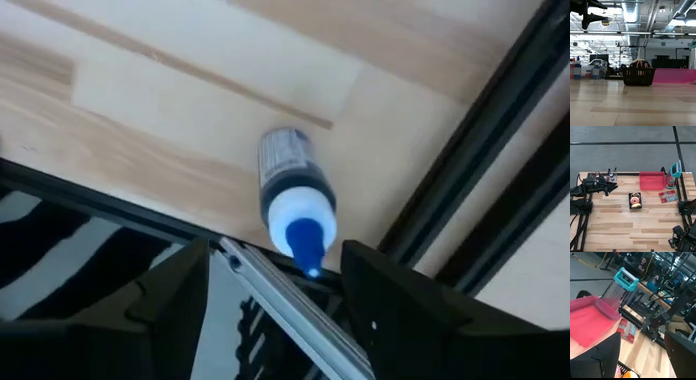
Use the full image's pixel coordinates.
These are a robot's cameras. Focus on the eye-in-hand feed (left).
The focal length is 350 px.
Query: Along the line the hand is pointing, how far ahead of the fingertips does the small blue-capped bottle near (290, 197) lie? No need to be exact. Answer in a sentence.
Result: The along-axis distance from the fingertips to the small blue-capped bottle near (290, 197) works out to 5cm.
